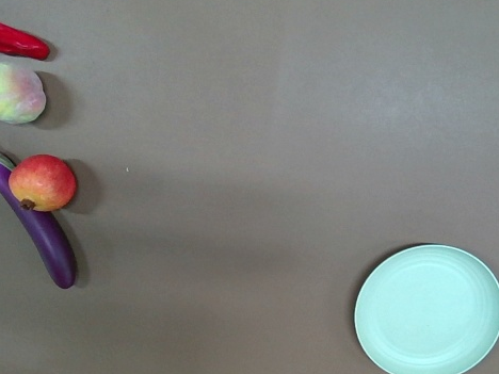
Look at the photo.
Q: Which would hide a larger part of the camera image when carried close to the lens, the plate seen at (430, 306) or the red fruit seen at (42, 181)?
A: The plate.
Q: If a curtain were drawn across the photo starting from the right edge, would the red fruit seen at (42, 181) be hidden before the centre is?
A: No.
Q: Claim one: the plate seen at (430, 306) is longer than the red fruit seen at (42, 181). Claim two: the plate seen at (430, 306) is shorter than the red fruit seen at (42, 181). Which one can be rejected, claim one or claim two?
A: Claim two.
